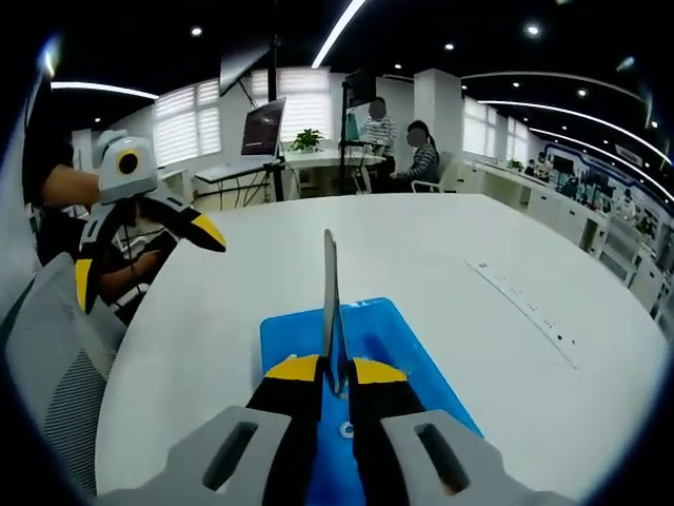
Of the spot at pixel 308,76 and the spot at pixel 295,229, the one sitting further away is the spot at pixel 308,76.
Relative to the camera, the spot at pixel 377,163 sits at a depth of 2.29 metres.
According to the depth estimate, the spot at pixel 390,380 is 0.08 metres from the camera.
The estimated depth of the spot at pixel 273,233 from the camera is 0.47 metres.
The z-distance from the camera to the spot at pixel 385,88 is 3.52 metres.
